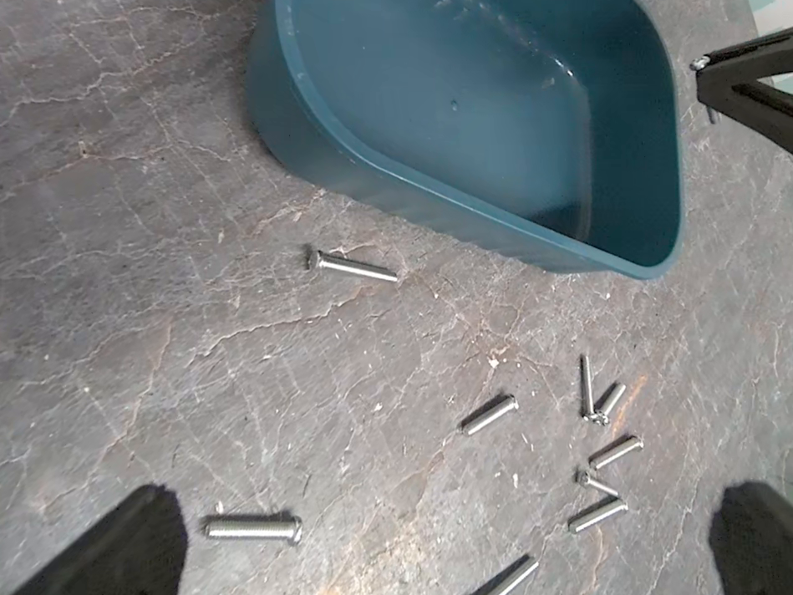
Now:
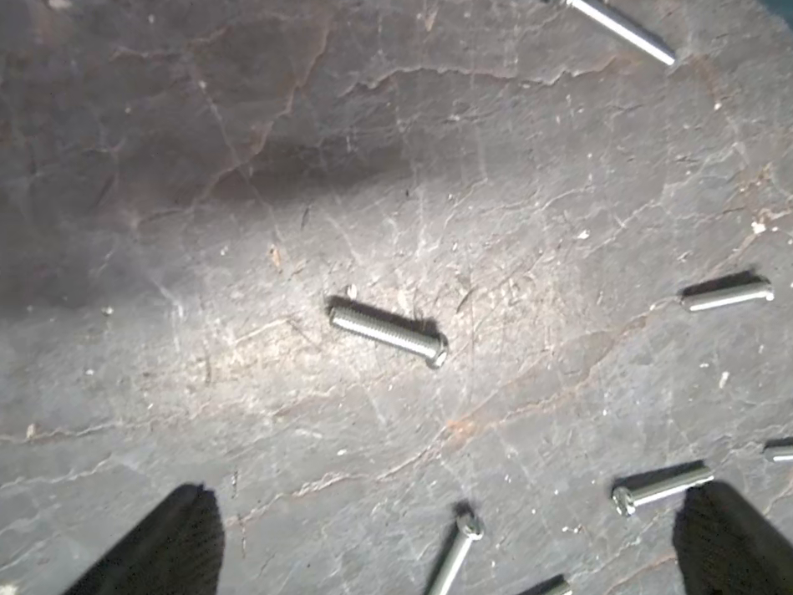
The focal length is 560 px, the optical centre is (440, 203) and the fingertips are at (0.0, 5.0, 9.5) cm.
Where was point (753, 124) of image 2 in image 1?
[462, 299]
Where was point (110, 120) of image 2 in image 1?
[19, 436]
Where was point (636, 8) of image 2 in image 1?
[365, 256]
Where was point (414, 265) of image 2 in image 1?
[262, 470]
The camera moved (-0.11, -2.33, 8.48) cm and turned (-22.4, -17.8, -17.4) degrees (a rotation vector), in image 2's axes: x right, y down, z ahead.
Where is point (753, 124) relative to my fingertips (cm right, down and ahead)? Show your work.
In image 1: (462, 299)
Lens distortion: small
Corrected for the turn = (462, 299) rotated by (22.4, 17.8, 17.4) degrees = (647, 109)
Parallax in x = 647 − 753 = -106 px
Pixels from centre = 647 − 440 = 207 px
Depth = (focal length × move right − pixels from centre × move ahead) / parallax = (560 × (-0.11) − 207 × 8.48) / (-106) = (-61.6 − 1755.36) / (-106) = -1816.96 / (-106) = 17.1 cm
Right of the camera = (x − centre x) × depth / focal length = (753 − 440) × 17.1 / 560 = 9.6 cm
Down from the camera = (y − centre y) × depth / focal length = (124 − 203) × 17.1 / 560 = -2.4 cm
Offset = (right, down, depth) − fingertips = (9.6, -2.4, 17.1) − (0.0, 5.0, 9.5) = (9.6, -7.4, 7.6) cm
Is that point where the fingertips would close? no
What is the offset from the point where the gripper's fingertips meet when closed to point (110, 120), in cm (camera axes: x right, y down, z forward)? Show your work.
In image 1: (19, 436)
Lens distortion: small
Corrected for the turn = (19, 436) rotated by (22.4, 17.8, 17.4) degrees = (246, 104)
Parallax in x = 246 − 110 = 136 px
Pixels from centre = 246 − 440 = -194 px
Depth = (focal length × move right − pixels from centre × move ahead) / parallax = (560 × (-0.11) − (-194) × 8.48) / 136 = (-61.6 − (-1645.12)) / 136 = 1583.52 / 136 = 11.6 cm
Right of the camera = (x − centre x) × depth / focal length = (110 − 440) × 11.6 / 560 = -6.8 cm
Down from the camera = (y − centre y) × depth / focal length = (120 − 203) × 11.6 / 560 = -1.7 cm
Offset = (right, down, depth) − fingertips = (-6.8, -1.7, 11.6) − (0.0, 5.0, 9.5) = (-6.8, -6.7, 2.1) cm
Is that point where the fingertips would close? no
